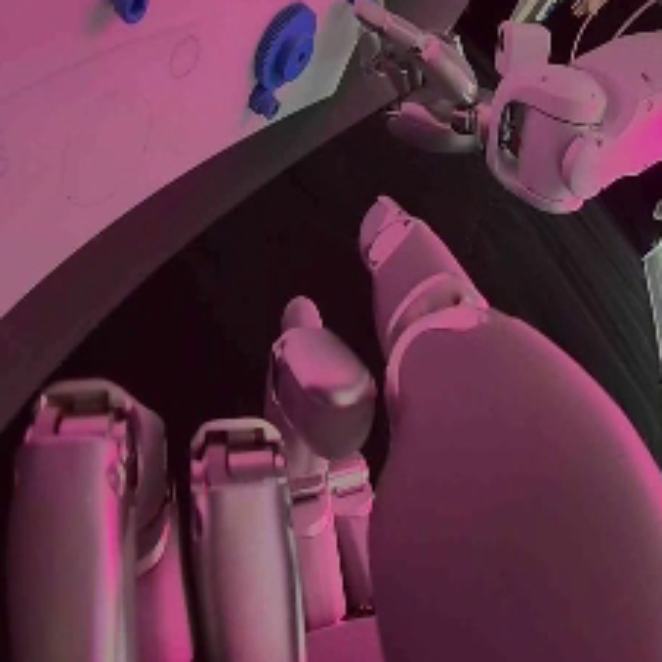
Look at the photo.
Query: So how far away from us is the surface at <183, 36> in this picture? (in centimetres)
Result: 20.1 cm.
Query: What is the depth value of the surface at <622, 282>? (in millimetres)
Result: Around 1908 mm.
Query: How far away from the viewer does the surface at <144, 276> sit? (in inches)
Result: It's about 13.5 in away.
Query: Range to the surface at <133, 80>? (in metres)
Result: It's about 0.191 m away.
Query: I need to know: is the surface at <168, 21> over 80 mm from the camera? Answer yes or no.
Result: yes
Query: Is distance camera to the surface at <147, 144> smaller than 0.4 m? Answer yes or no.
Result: yes
